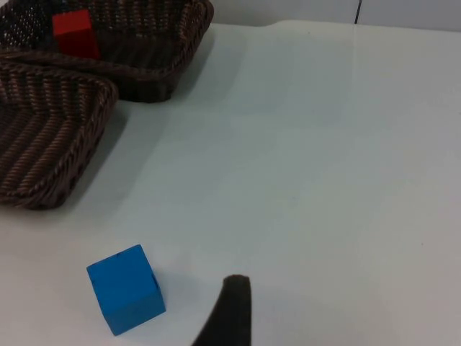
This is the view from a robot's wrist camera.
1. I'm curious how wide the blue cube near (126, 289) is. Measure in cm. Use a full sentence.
Measured across, the blue cube near (126, 289) comes to 5.0 cm.
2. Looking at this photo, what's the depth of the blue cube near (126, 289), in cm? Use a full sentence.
The blue cube near (126, 289) is at a depth of 37.0 cm.
